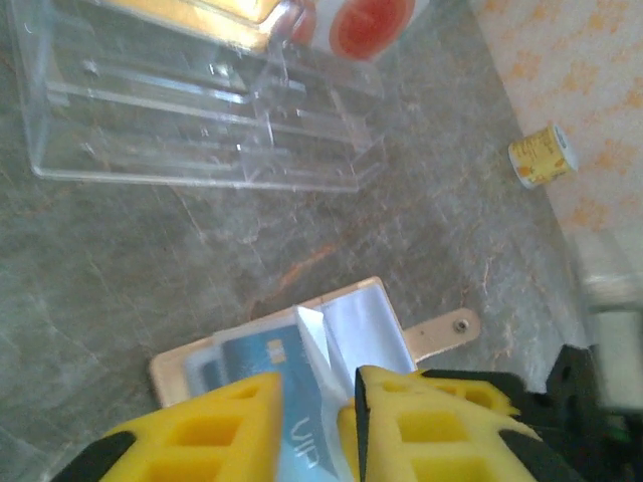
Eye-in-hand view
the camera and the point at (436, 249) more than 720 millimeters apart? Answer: no
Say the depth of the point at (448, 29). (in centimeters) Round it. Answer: approx. 57 centimeters
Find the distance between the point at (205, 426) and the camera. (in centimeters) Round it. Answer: approx. 7 centimeters
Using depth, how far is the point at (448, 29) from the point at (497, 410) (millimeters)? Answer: approx. 578 millimeters
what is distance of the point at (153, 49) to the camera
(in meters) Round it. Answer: approx. 0.21 meters
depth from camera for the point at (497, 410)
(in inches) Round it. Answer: approx. 5 inches
